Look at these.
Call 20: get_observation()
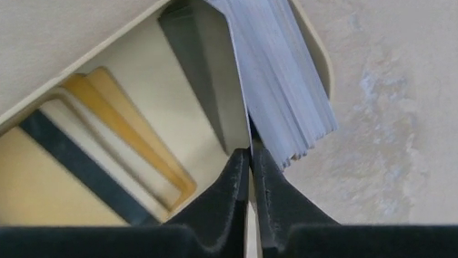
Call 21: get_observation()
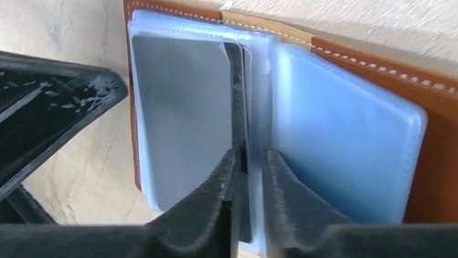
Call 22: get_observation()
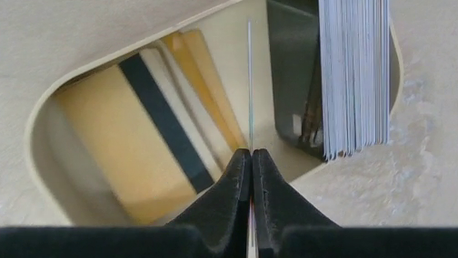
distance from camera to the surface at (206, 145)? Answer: 23.5 cm
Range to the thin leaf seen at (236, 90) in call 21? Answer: 14.0 cm
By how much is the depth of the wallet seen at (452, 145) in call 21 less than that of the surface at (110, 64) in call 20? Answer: 10.0 cm
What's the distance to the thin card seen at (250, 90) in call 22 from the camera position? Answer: 23.3 cm
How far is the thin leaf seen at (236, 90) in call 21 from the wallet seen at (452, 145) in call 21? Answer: 7.1 cm
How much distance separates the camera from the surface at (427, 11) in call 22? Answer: 26.0 cm
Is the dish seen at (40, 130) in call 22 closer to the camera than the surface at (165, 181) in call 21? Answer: No
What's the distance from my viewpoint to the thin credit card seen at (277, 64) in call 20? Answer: 16.5 cm
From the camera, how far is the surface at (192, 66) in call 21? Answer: 14.7 cm
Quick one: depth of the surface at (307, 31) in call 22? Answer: 18.7 cm
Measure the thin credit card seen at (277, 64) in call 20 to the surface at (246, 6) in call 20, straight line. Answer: 2.7 cm
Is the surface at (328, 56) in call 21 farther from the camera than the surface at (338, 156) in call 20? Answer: No
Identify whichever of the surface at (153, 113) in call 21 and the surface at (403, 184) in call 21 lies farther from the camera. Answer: The surface at (153, 113) in call 21
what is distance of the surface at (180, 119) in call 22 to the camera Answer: 22.6 cm
